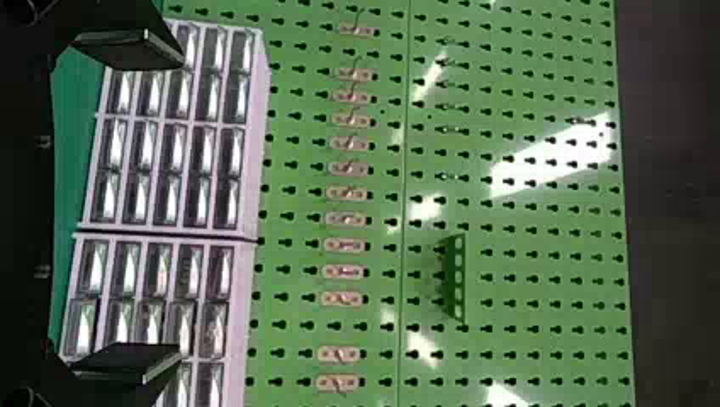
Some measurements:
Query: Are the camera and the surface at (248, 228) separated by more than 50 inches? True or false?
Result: False
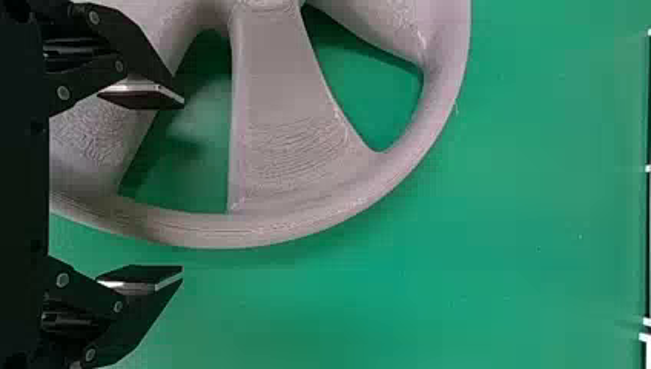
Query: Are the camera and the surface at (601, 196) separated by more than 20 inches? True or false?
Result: False
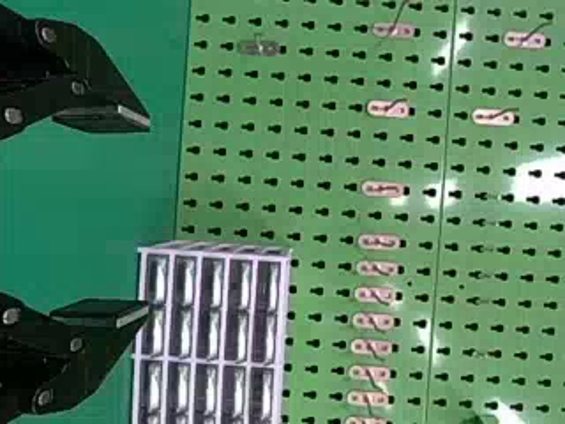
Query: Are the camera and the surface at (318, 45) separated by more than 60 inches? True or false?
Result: False
